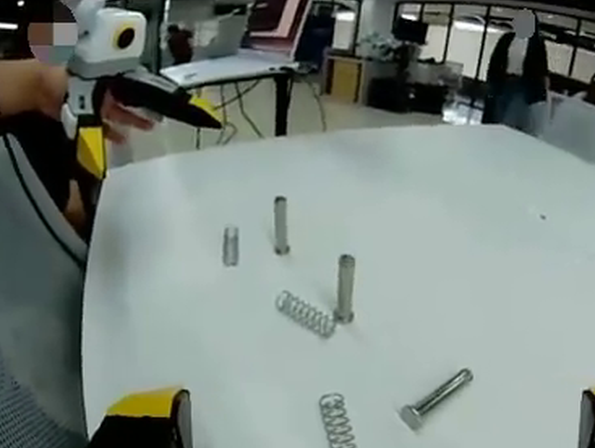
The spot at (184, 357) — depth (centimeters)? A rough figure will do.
Somewhere near 24 centimeters.

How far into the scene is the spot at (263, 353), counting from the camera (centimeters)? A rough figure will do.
About 24 centimeters from the camera.

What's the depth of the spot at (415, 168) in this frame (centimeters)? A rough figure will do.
I'd estimate 59 centimeters.

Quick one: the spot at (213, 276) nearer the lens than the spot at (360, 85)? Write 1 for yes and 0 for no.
1

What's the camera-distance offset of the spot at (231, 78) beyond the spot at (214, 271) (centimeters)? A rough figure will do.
Approximately 32 centimeters.

